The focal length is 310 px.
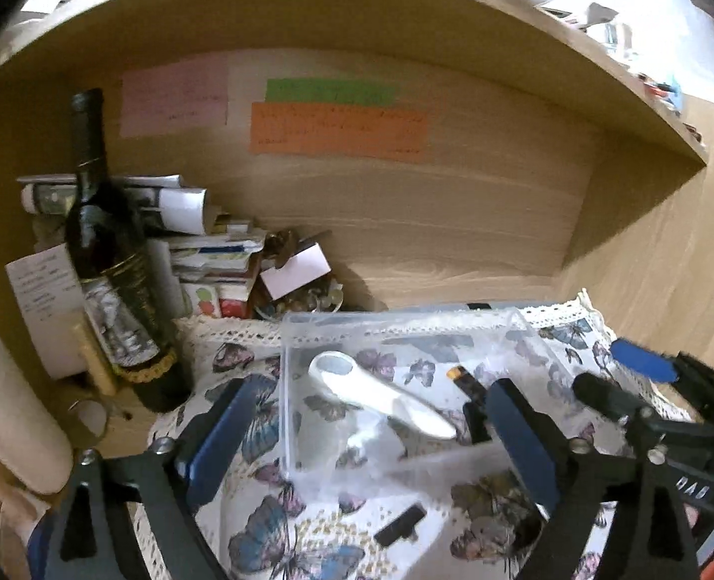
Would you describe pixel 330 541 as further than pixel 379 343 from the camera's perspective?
No

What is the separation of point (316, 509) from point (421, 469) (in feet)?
0.300

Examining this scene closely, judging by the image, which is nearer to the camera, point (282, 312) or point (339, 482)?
point (339, 482)

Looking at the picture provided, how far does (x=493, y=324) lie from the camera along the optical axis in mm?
357

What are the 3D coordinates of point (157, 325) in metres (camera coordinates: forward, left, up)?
(0.220, 0.171, -0.029)

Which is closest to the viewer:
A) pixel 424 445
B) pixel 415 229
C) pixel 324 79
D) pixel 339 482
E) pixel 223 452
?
pixel 223 452

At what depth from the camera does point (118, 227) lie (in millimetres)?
173

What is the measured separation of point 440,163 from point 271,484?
0.399 m

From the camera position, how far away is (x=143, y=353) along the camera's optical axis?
211mm

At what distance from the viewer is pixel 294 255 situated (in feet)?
1.072

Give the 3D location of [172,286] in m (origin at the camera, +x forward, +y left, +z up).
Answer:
(0.249, 0.172, 0.004)

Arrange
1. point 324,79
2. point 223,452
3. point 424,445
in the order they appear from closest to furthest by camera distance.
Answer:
point 223,452
point 424,445
point 324,79

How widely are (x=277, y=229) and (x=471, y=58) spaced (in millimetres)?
301

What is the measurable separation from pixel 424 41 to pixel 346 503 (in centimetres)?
39.0

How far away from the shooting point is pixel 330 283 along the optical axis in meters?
0.379

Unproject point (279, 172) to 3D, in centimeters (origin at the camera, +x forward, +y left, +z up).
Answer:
(34.0, 9.4, 14.0)

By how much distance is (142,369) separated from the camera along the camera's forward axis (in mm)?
215

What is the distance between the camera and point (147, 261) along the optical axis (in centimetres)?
21.0

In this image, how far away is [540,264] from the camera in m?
0.477

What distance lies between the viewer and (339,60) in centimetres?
27.4

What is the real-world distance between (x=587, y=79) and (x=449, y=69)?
0.186 metres

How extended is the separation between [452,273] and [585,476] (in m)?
0.425

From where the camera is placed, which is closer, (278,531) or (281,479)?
(278,531)
